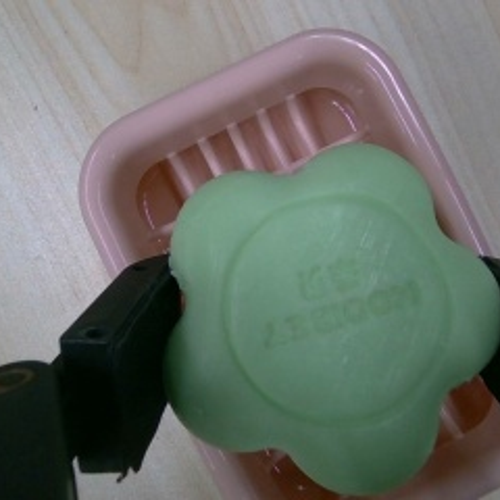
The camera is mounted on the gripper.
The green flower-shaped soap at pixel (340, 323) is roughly six centimetres across.
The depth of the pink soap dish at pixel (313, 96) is twelve centimetres.
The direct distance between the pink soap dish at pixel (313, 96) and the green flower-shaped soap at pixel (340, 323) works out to seven centimetres.
